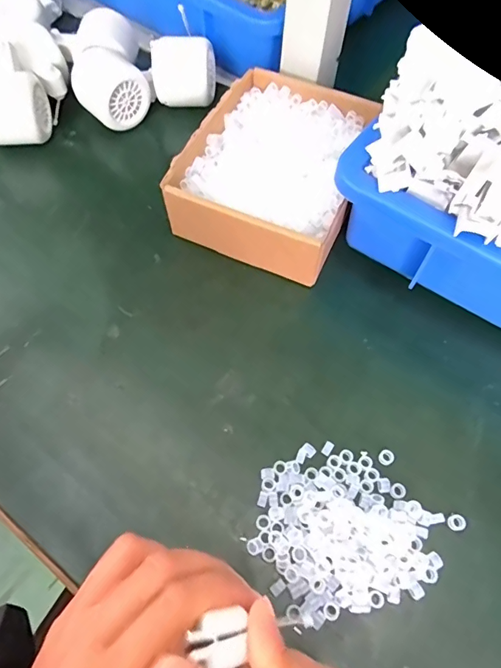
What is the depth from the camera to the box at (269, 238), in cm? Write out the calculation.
Edges: (298, 79), (231, 259)
Real span across the line of sight: about 16.3 cm
Span in the image = sqrt((298 - 231)^2 + (259 - 79)^2) = 192 px
Focal length: about 450 px
Depth = focal length * real span / span in the image = 450 * 16.3 / 192 = 38.2 cm
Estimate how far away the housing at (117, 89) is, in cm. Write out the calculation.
Edges: (75, 57), (144, 117)
Real span across the line of sight: about 8.8 cm
Span in the image = sqrt((144 - 75)^2 + (117 - 57)^2) = 91 px
Depth = focal length * real span / span in the image = 450 * 8.8 / 91 = 43.5 cm
